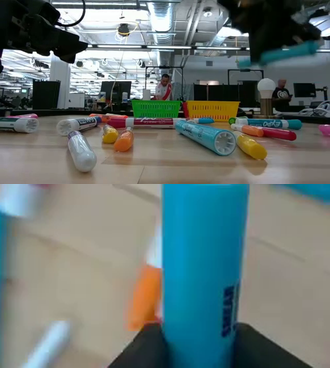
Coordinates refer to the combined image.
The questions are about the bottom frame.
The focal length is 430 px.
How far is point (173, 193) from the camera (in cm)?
8.7
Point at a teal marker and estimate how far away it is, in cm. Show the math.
Pixel: (202, 289)
Opposite edges: (164, 336), (234, 336)
Span in pixels = 234 - 164 = 70 px
True span ≈ 1.5 cm
Depth = focal length · true span / span in pixels = 430 · 1.5 / 70 = 9.2 cm
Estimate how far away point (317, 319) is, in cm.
20.2
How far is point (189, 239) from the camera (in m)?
0.086
